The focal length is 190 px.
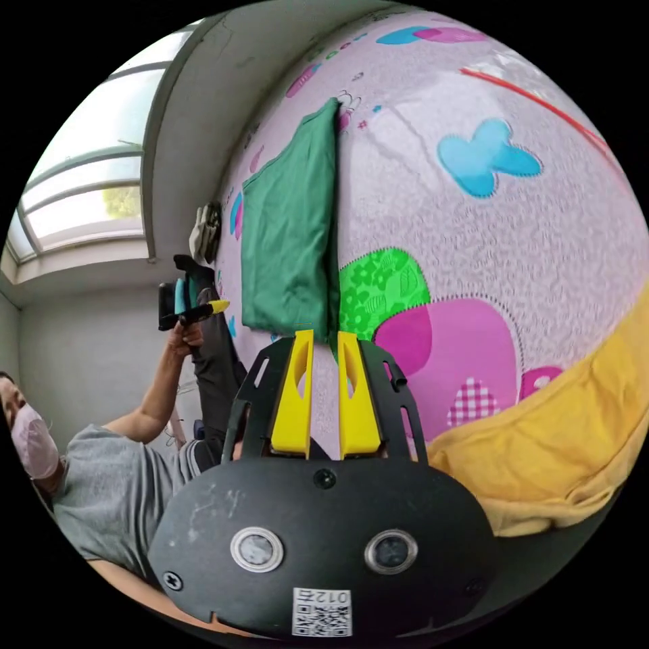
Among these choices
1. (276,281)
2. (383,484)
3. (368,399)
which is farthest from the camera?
(276,281)

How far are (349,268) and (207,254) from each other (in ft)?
2.94

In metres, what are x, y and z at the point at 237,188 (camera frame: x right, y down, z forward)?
(-0.319, -0.531, 0.550)

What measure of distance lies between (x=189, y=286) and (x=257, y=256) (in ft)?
2.71

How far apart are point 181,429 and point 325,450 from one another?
5.918 feet

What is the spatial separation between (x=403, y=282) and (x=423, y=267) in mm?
24

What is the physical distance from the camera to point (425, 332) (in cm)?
15.5

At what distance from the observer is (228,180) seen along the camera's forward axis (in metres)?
0.67

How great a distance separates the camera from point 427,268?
14.6 cm

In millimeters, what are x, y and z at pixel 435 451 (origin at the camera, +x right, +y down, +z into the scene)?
(102, 109, 132)

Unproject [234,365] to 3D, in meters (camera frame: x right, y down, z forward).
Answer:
(-0.283, 0.111, 0.567)

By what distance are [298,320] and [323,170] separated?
21.2 centimetres

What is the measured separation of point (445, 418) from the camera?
0.466 ft

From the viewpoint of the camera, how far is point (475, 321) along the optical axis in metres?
0.12

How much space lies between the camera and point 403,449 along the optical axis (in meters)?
0.06

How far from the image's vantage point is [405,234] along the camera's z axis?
0.16 metres

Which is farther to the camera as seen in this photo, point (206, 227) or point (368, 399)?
point (206, 227)

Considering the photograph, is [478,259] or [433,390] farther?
[433,390]

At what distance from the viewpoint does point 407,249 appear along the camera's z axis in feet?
0.52

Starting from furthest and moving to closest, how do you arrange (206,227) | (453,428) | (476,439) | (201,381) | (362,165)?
(206,227), (201,381), (362,165), (453,428), (476,439)

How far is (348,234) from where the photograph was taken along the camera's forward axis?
8.20 inches

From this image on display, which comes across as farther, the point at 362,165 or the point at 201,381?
the point at 201,381

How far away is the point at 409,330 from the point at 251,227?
0.42 m
